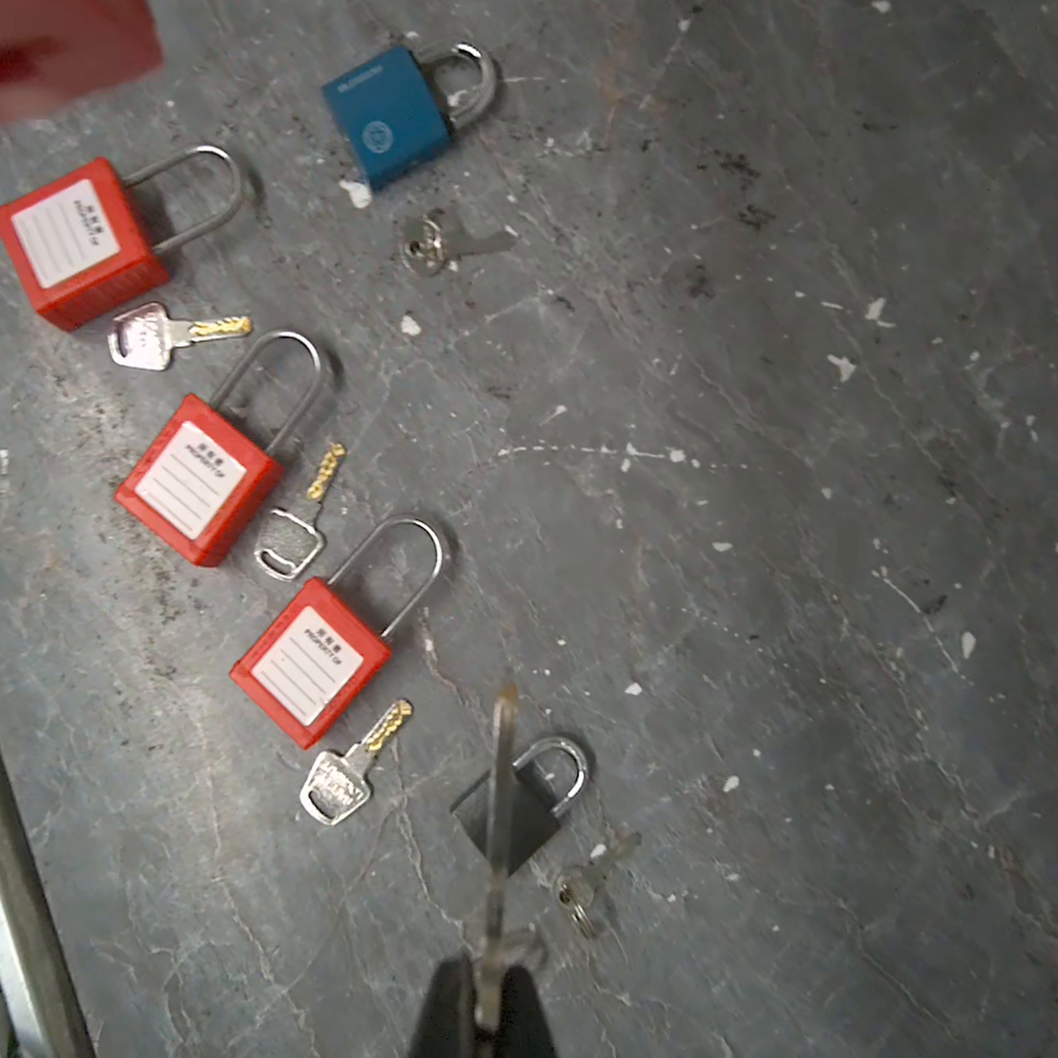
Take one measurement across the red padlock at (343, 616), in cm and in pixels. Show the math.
True size ~ 3.8 cm
Edges: (307, 584), (389, 656)
Size in pixels = sqrt((389 - 307)**2 + (656 - 584)**2) = 109 px
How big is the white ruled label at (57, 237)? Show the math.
True size ~ 3.1 cm
Edges: (25, 253), (106, 214)
Size in pixels = sqrt((106 - 25)**2 + (253 - 214)**2) = 90 px
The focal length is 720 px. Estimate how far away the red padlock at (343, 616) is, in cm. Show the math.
Distance = focal length * true size / size in pixels = 720 * 3.8 / 109 = 25.1 cm
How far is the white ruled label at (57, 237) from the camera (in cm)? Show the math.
Distance = focal length * true size / size in pixels = 720 * 3.1 / 90 = 24.8 cm
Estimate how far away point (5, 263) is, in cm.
27.5
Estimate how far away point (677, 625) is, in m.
0.278
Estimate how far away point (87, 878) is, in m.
0.273
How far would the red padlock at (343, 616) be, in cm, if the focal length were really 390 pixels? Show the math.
Distance = focal length * true size / size in pixels = 390 * 3.8 / 109 = 13.6 cm
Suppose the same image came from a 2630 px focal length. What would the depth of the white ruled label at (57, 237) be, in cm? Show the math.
Distance = focal length * true size / size in pixels = 2630 * 3.1 / 90 = 90.6 cm
